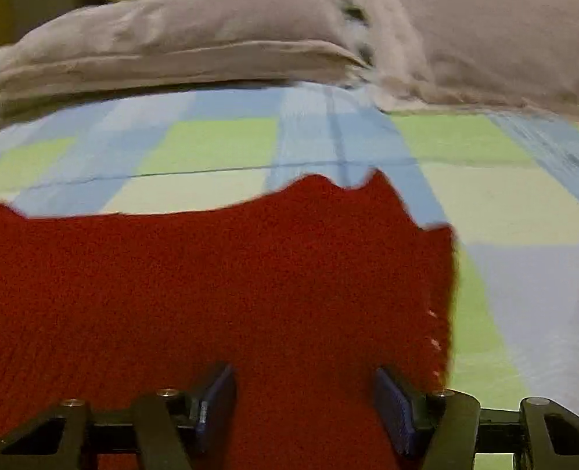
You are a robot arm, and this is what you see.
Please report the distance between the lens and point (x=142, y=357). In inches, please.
6.6in
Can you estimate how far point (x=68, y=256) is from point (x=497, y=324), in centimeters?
26.0cm
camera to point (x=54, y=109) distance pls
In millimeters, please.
724mm
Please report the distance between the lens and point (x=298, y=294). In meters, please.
0.200m
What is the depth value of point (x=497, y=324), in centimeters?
21.1cm
